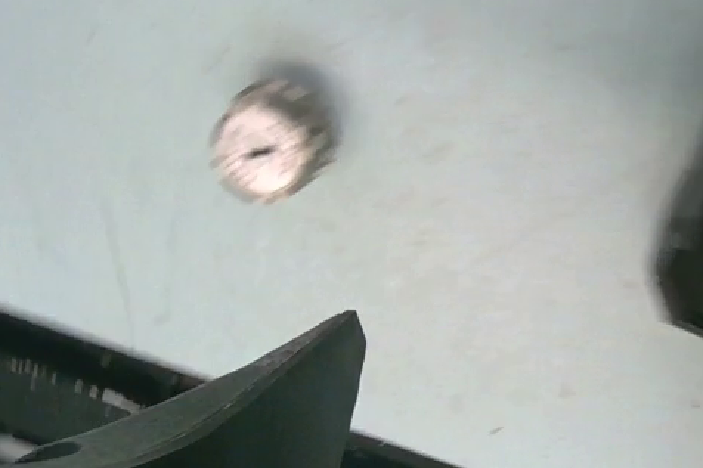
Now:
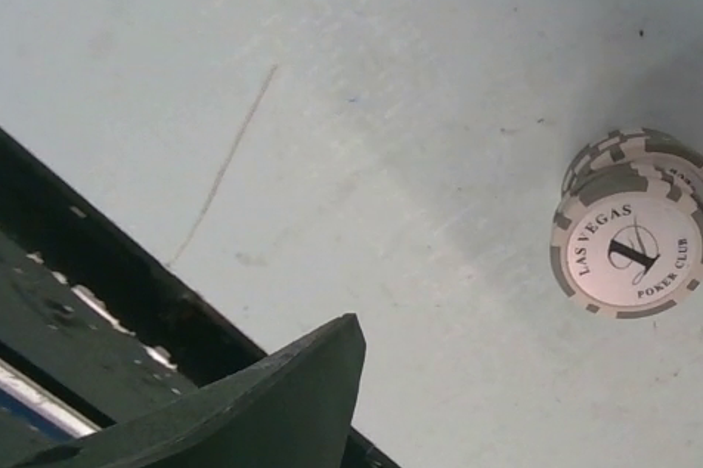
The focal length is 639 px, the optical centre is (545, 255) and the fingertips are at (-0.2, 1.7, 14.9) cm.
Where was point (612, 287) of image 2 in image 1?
[268, 179]
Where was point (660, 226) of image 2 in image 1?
[262, 123]
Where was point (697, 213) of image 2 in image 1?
[268, 102]
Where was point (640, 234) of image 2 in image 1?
[258, 135]
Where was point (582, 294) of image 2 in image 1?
[259, 196]
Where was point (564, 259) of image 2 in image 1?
[236, 179]
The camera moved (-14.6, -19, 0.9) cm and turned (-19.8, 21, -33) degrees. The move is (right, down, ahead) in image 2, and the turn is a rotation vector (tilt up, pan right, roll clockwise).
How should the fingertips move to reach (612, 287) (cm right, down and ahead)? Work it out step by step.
Match in image 1: (268, 179)
Lens distortion: small
Without the rotation = (268, 179) rotated by (19.8, -21, 33) degrees = (63, -420)
Shift in y = -420 - 287 = -707 px
Pixels from centre = -420 - 255 = -675 px
Depth = (focal length × move down - pixels from centre × move ahead) / shift = (639 × (-19) - (-675) × 0.9) / (-707) = (-12141 - (-607.5)) / (-707) = -11533.5 / (-707) = 16.3 cm
Right of the camera = (x - centre x) × depth / focal length = (612 - 545) × 16.3 / 639 = 1.7 cm
Down from the camera = (y - centre y) × depth / focal length = (287 - 255) × 16.3 / 639 = 0.8 cm
From the fingertips = (right, down, depth) - fingertips = (1.7, 0.8, 16.3) - (-0.2, 1.7, 14.9) = (1.9, -0.9, 1.4) cm
Between the fingers? no
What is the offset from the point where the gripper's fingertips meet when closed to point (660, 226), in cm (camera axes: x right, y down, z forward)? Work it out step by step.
Match in image 1: (262, 123)
Lens distortion: small
Without the rotation = (262, 123) rotated by (19.8, -21, 33) degrees = (89, -516)
Shift in y = -516 - 226 = -742 px
Pixels from centre = -516 - 255 = -771 px
Depth = (focal length × move down - pixels from centre × move ahead) / shift = (639 × (-19) - (-771) × 0.9) / (-742) = (-12141 - (-693.9)) / (-742) = -11447.1 / (-742) = 15.4 cm
Right of the camera = (x - centre x) × depth / focal length = (660 - 545) × 15.4 / 639 = 2.8 cm
Down from the camera = (y - centre y) × depth / focal length = (226 - 255) × 15.4 / 639 = -0.7 cm
From the fingertips = (right, down, depth) - fingertips = (2.8, -0.7, 15.4) - (-0.2, 1.7, 14.9) = (3.0, -2.4, 0.5) cm
Between the fingers? no
